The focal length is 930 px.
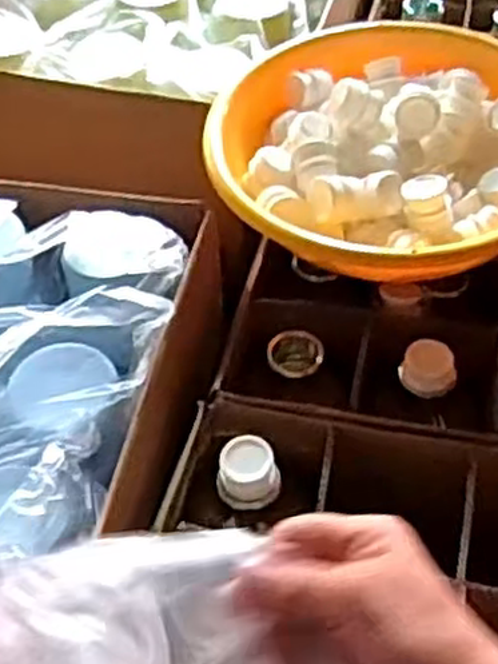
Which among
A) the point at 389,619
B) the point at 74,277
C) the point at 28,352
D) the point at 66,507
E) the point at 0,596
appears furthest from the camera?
the point at 74,277

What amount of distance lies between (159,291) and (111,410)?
0.13 meters

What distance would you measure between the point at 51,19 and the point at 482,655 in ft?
3.24

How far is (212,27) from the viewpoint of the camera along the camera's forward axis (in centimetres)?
114.4

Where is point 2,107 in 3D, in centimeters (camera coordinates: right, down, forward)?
(-27.9, -25.4, 105.3)

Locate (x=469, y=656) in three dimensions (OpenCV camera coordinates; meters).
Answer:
(0.081, 0.120, 0.346)

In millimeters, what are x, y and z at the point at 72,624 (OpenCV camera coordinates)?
(-55, 91, 295)

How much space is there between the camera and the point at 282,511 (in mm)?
793

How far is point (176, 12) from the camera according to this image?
1.17 meters

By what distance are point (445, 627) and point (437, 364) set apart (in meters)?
0.48

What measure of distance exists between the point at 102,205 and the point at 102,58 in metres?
0.25

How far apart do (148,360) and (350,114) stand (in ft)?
1.08

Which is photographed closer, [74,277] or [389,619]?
[389,619]

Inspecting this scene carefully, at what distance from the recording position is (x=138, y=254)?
0.85 metres

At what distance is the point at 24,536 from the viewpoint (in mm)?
661

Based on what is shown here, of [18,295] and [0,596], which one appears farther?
[18,295]

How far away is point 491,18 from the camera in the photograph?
3.978 ft

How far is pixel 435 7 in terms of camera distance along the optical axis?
122.5 cm

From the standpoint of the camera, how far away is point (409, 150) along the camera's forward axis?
0.90 metres

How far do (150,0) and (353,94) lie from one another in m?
0.39

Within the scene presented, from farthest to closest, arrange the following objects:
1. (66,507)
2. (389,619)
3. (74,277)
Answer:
(74,277)
(66,507)
(389,619)

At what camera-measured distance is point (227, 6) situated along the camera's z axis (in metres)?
1.14

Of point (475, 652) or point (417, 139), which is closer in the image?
point (475, 652)
